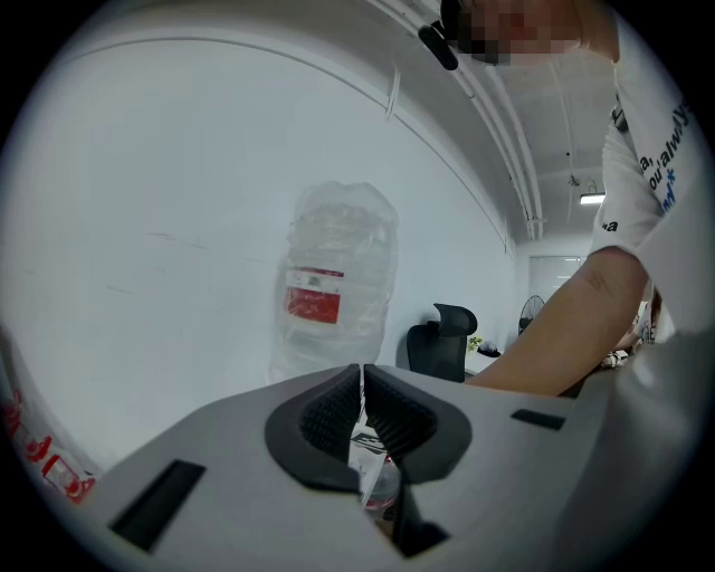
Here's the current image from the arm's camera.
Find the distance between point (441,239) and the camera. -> approx. 90.5 cm
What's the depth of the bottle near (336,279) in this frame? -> approx. 29.1 cm
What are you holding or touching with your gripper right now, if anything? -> Nothing that I can clearly see.
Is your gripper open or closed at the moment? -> My gripper looks almost closed, with its fingertips nearly touching.
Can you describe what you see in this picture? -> A fisheye view past a gripper shows a clear plastic package with a red and white label against a white wall, with a person in a white shirt on the right and a black office chair in the background.
